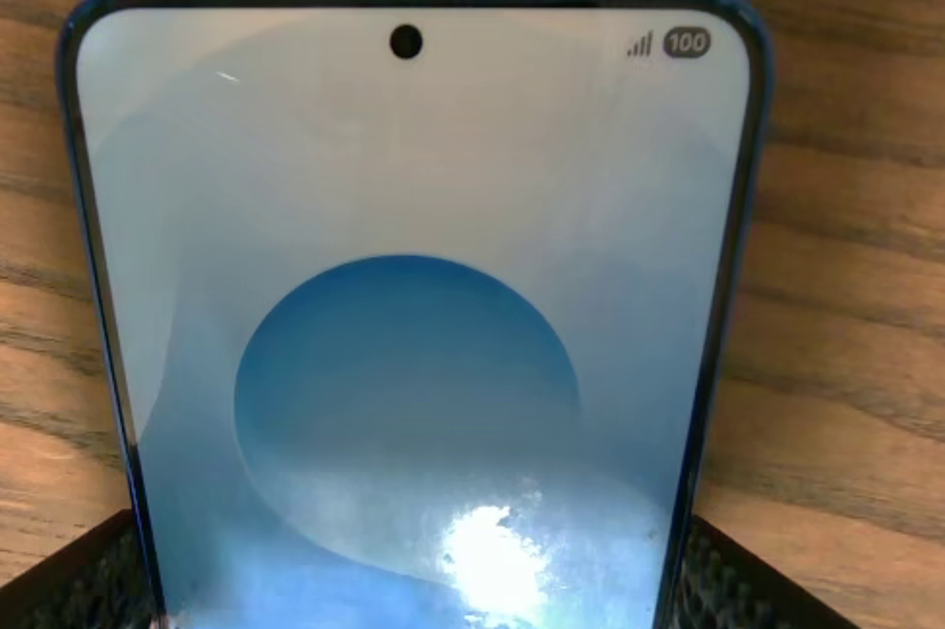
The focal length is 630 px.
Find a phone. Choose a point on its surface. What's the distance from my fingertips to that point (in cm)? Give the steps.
Where the fingertips would meet: pixel (408, 548), depth ~ 9.5 cm
Phone: pixel (413, 177), depth ~ 6.7 cm
Forward = object depth - fingertip depth = 6.7 - 9.5 = -2.8 cm
Right of the fingertips ~ 0.1 cm
Down from the fingertips ~ -5.0 cm
Total distance = sqrt(forward**2 + right**2 + down**2) = sqrt((-2.8)**2 + 0.1**2 + (-5.0)**2) = 5.7 cm
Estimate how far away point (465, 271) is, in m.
0.071
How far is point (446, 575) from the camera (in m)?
0.086
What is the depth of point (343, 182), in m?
0.067
